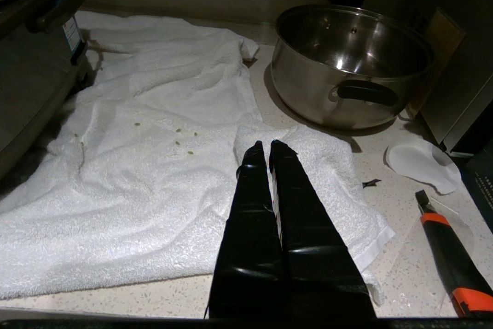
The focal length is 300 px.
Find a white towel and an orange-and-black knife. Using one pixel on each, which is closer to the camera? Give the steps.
White towel: at (110, 221), depth ≈ 32.7 cm
Orange-and-black knife: at (477, 304), depth ≈ 29.5 cm
Comparison: 29.5 < 32.7
Closer to the camera: orange-and-black knife
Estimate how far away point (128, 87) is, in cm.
47.2
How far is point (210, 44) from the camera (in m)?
0.573
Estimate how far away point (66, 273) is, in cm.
28.4
